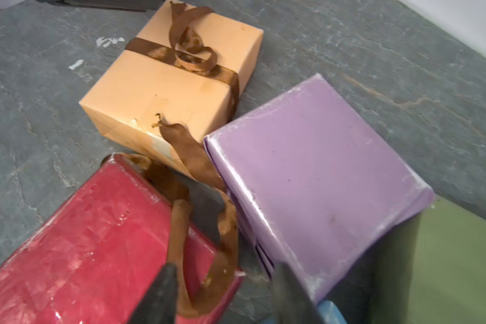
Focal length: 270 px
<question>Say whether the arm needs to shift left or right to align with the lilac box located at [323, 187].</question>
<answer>Right.</answer>
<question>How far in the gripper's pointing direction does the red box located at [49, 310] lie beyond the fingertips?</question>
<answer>4.3 centimetres.</answer>
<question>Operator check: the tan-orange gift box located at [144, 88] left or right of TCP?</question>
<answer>Left.</answer>
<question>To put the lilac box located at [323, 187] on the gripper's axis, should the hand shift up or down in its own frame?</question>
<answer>Down.</answer>
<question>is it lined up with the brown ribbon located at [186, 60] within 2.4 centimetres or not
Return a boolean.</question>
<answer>False</answer>
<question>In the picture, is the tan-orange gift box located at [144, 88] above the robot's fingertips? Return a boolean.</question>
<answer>True.</answer>
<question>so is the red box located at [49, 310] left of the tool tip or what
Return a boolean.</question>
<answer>True</answer>
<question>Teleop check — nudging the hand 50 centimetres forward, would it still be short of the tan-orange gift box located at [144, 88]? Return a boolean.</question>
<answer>False</answer>
